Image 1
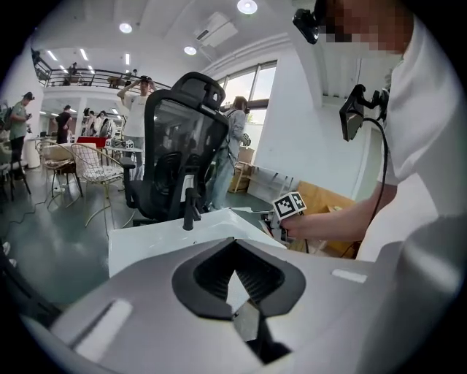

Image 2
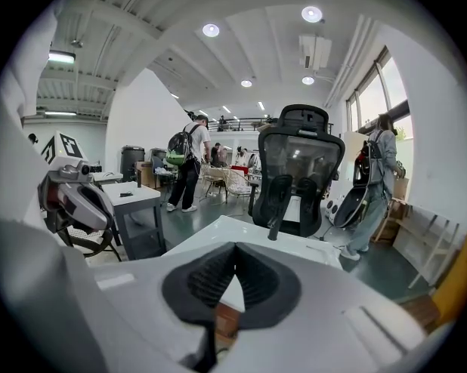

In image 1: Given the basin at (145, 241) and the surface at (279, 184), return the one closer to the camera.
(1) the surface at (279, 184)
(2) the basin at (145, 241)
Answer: (2) the basin at (145, 241)
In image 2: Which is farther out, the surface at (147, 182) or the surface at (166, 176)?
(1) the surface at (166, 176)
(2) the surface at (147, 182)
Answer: (1) the surface at (166, 176)
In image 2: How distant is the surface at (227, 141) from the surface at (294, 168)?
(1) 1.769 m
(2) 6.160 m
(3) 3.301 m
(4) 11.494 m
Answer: (2) 6.160 m
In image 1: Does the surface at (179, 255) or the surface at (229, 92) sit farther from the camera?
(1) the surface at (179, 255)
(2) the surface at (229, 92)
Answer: (2) the surface at (229, 92)
